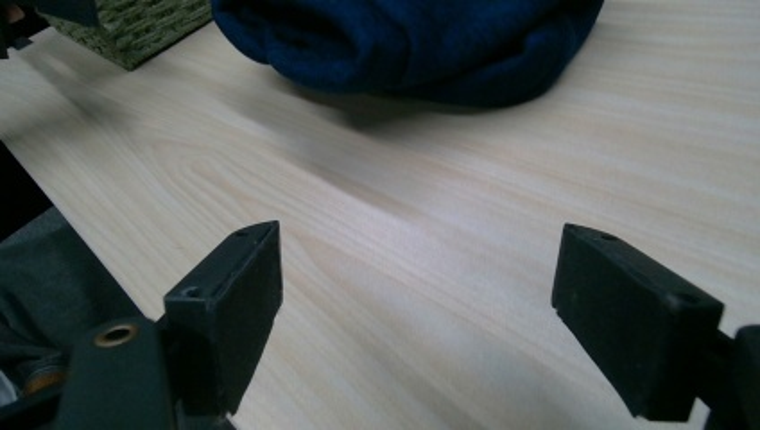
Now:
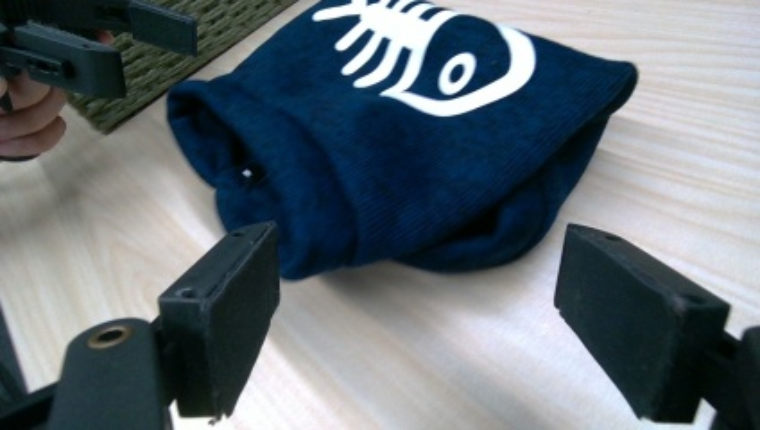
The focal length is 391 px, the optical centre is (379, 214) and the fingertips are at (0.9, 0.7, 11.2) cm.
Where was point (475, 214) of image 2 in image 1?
[506, 37]
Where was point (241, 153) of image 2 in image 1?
[284, 33]
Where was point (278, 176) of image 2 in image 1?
[335, 10]
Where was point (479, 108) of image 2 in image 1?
out of view
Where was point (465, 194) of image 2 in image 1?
[496, 19]
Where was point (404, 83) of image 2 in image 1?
out of view
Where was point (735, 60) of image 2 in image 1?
out of view
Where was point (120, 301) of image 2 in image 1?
[170, 178]
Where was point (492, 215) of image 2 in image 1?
[519, 42]
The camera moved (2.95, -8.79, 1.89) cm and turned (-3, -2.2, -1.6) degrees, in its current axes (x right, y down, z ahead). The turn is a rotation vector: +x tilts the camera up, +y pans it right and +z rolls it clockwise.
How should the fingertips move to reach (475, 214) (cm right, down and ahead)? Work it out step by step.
In image 1: (506, 37)
Lens distortion: small
Without the rotation = (506, 37) rotated by (3, 2.2, 1.6) degrees = (532, 13)
Parallax in y = 13 - 214 = -201 px
Pixels from centre = 13 - 214 = -201 px
Depth = (focal length × move down - pixels from centre × move ahead) / parallax = (391 × (-8.79) - (-201) × 1.89) / (-201) = (-3436.89 - (-379.89)) / (-201) = -3057 / (-201) = 15.2 cm
Right of the camera = (x - centre x) × depth / focal length = (475 - 379) × 15.2 / 391 = 3.7 cm
Down from the camera = (y - centre y) × depth / focal length = (214 - 214) × 15.2 / 391 = 0.0 cm
Offset = (right, down, depth) - fingertips = (3.7, 0.0, 15.2) - (0.9, 0.7, 11.2) = (2.8, -0.7, 4.0) cm
Would the fingertips close on that exact spot? no
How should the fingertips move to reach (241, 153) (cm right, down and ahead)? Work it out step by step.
In image 1: (284, 33)
Lens distortion: small
Without the rotation = (284, 33) rotated by (3, 2.2, 1.6) degrees = (303, 7)
Parallax in y = 7 - 153 = -146 px
Pixels from centre = 7 - 214 = -207 px
Depth = (focal length × move down - pixels from centre × move ahead) / parallax = (391 × (-8.79) - (-207) × 1.89) / (-146) = (-3436.89 - (-391.23)) / (-146) = -3045.66 / (-146) = 20.9 cm
Right of the camera = (x - centre x) × depth / focal length = (241 - 379) × 20.9 / 391 = -7.4 cm
Down from the camera = (y - centre y) × depth / focal length = (153 - 214) × 20.9 / 391 = -3.3 cm
Offset = (right, down, depth) - fingertips = (-7.4, -3.3, 20.9) - (0.9, 0.7, 11.2) = (-8.3, -4.0, 9.7) cm
Would the fingertips close on that exact spot? no
